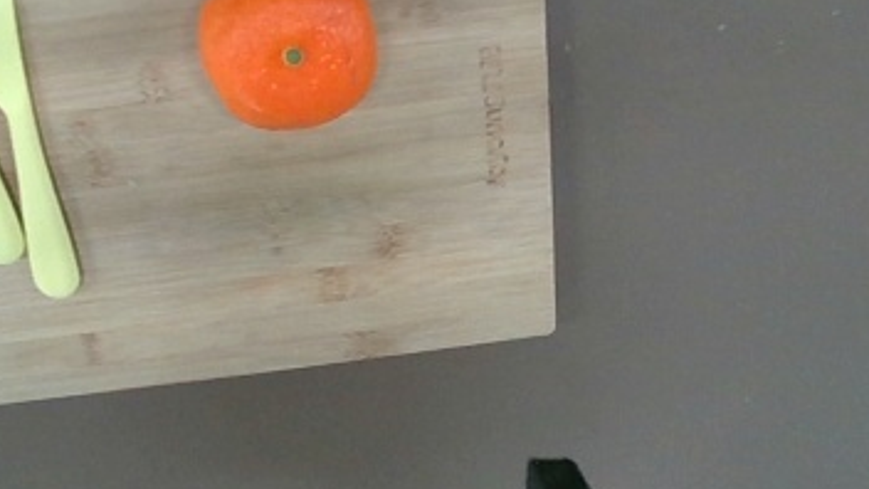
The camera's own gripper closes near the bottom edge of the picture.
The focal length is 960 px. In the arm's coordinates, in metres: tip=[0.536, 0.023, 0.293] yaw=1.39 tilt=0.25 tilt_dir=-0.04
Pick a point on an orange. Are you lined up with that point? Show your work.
Orange: pixel (285, 23)
Spot straight below the gripper: (257, 89)
Offset right in the image ≈ 0.011 m
Offset up in the image ≈ 0.026 m
Image right, in the arm's axes = (cos(yaw), sin(yaw)) = (cos(1.39), sin(1.39)) = (0.180, 0.984)
Image up, in the arm's axes = (-sin(yaw), cos(yaw)) = (-0.984, 0.180)
Move = offset right × image right + offset up × image up = 0.011 × (0.180, 0.984) + 0.026 × (-0.984, 0.180) = (-0.024, 0.016) m
Goal = tip + move = (0.536, 0.023) + (-0.024, 0.016) = (0.512, 0.039) m
Distance to move = √((-0.024)² + 0.016²) = 0.029 m
Lined up (within 0.02 m)? 0.029 ≥ 0.02, so no
